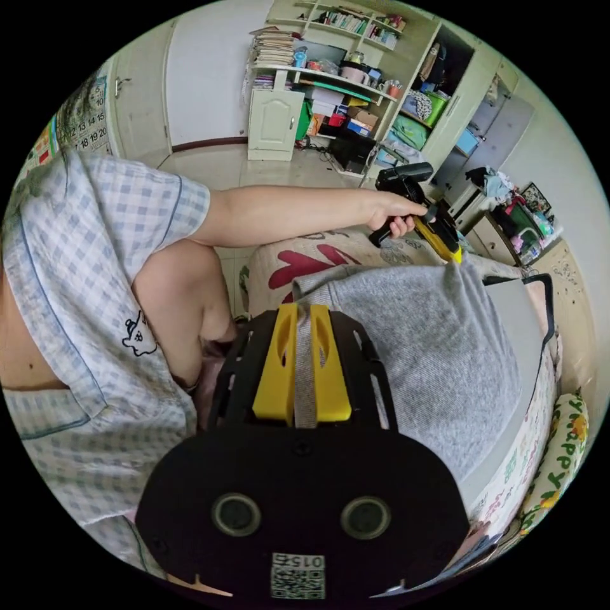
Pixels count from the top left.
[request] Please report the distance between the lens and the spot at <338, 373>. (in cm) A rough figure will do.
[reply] 7 centimetres from the camera.
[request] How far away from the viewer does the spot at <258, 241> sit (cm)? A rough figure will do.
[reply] About 23 centimetres.
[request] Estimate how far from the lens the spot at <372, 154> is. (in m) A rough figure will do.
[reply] I'd say 1.07 metres.
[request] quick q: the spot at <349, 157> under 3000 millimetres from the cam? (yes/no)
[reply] yes
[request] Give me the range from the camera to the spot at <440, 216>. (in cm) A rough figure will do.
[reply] Roughly 24 centimetres from the viewpoint.
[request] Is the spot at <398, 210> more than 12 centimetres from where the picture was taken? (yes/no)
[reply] yes
